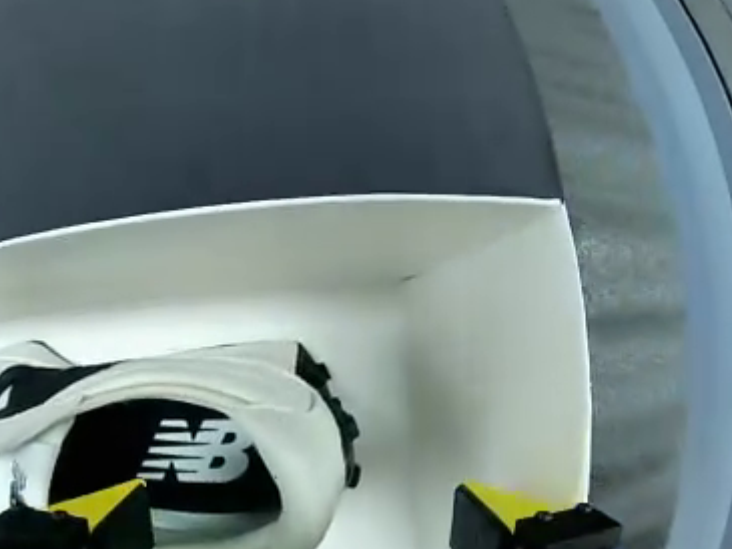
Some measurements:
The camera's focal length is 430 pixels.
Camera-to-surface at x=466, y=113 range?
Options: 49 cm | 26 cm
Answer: 26 cm
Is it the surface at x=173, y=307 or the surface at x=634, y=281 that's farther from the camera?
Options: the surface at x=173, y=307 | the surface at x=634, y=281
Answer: the surface at x=634, y=281
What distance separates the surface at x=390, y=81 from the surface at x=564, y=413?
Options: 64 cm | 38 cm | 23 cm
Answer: 23 cm
